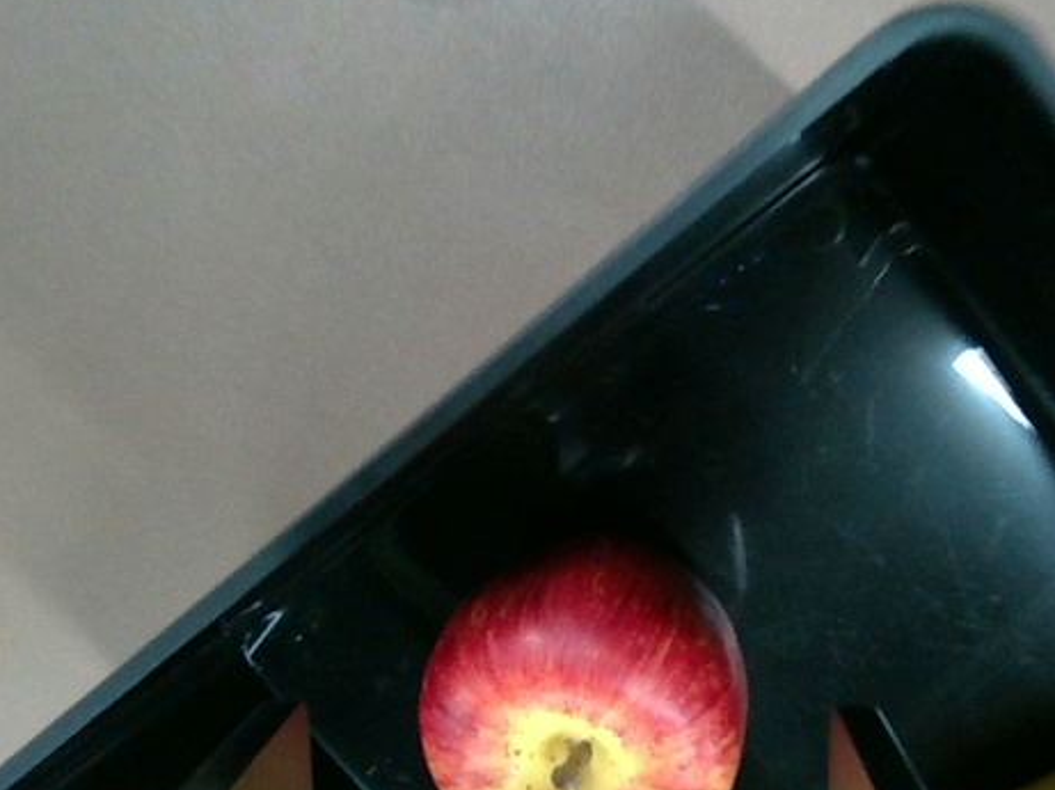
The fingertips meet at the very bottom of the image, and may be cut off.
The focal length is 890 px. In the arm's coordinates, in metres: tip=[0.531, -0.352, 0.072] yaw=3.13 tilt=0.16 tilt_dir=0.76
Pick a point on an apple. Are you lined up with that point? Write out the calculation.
Apple: at (584, 713)
Where the gripper would land: (580, 717)
Gap right in the picture ≈ 0.001 m
Gap up in the picture ≈ 0.001 m
Picture right, in the arm's axes = (cos(yaw), sin(yaw)) = (cos(3.13), sin(3.13)) = (-1.000, 0.012)
Picture up, in the arm's axes = (-sin(yaw), cos(yaw)) = (-0.012, -1.000)
Move = gap right × picture right + gap up × picture up = 0.001 × (-1.000, 0.012) + 0.001 × (-0.012, -1.000) = (-0.001, -0.001) m
Target = tip + move = (0.531, -0.352) + (-0.001, -0.001) = (0.530, -0.353) m
Distance to move = √((-0.001)² + (-0.001)²) = 0.001 m
Lined up (within 0.02 m)? 0.001 < 0.02, so yes
